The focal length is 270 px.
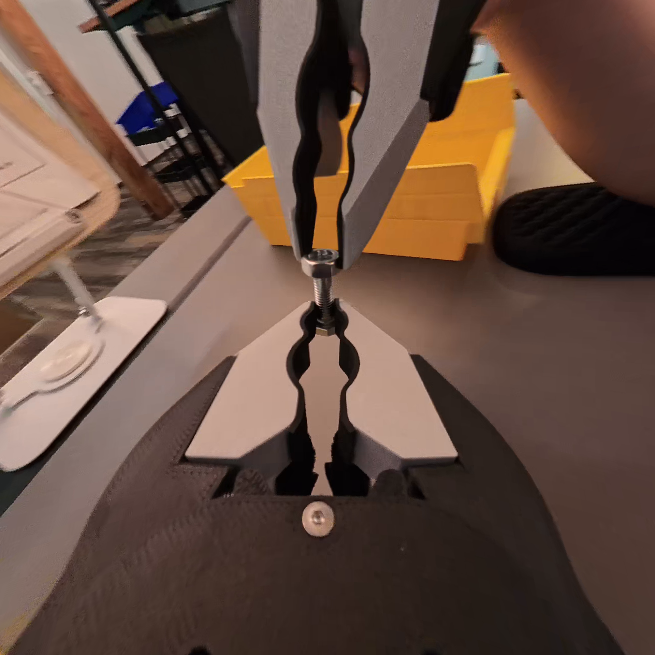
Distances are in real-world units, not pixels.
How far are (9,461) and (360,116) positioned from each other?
0.419 meters

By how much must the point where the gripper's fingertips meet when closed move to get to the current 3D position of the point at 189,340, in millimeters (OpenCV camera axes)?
(-162, 29, 170)

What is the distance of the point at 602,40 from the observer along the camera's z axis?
16.7 centimetres

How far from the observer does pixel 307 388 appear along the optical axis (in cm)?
23.9

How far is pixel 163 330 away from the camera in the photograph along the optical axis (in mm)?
347

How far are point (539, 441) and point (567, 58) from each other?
0.246m

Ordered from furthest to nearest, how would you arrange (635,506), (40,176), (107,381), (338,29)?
1. (107,381)
2. (40,176)
3. (635,506)
4. (338,29)

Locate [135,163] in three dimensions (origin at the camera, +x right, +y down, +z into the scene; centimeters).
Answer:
(-169.1, -143.9, 241.7)

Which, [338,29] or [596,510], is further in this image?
[596,510]

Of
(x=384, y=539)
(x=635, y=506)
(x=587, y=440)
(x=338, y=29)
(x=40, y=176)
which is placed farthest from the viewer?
(x=40, y=176)

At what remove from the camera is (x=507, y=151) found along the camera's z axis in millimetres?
295

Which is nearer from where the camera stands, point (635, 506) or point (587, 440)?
point (635, 506)

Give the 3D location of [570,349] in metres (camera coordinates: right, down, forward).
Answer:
(0.178, 0.016, 0.201)

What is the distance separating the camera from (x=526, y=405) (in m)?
0.186

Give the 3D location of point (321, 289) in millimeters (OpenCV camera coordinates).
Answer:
(-3, -18, 131)

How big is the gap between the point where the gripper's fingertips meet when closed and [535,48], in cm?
21.9

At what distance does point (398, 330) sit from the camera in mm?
253

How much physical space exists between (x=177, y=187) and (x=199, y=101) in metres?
3.074

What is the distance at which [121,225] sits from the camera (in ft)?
9.735

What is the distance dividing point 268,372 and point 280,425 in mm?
22

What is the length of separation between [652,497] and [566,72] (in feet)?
0.858

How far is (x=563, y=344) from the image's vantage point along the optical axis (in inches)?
8.08

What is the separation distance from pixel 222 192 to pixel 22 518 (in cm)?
60.4

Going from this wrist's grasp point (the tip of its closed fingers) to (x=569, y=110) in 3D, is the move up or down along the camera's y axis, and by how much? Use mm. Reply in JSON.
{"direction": "up", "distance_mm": 143}

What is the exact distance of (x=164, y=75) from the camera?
0.689 meters

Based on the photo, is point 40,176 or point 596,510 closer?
point 596,510

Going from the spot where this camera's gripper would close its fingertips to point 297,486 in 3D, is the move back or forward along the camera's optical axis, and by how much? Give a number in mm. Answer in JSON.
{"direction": "forward", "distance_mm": 38}
